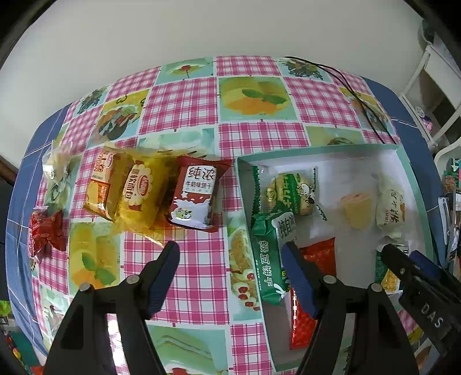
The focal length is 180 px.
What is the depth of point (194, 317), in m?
0.155
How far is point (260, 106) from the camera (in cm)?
23.8
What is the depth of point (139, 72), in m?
0.293
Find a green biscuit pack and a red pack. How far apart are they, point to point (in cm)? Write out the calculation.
Green biscuit pack: at (272, 229), depth ~ 13.4 cm
Red pack: at (199, 177), depth ~ 18.0 cm
Difference across the image ~ 7.9 cm
Depth difference = 18.0 - 13.4 = 4.6 cm
Total distance = sqrt(difference across the image**2 + depth difference**2) = sqrt(7.9**2 + 4.6**2) = 9.1 cm
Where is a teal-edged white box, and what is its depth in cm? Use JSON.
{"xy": [346, 168], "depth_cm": 20.2}
